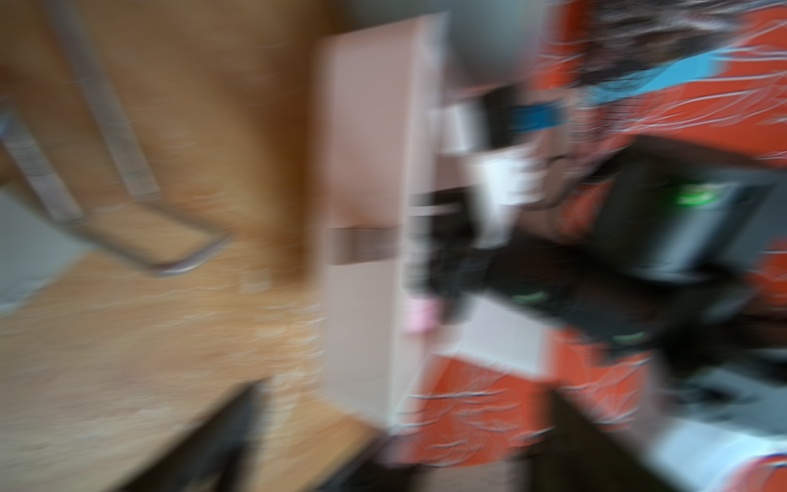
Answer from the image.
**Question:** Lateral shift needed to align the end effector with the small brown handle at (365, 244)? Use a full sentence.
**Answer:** The lateral offset of the small brown handle at (365, 244) from the gripper fingertips is 1.8 cm to the left.

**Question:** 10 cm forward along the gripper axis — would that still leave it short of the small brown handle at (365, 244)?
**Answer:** no

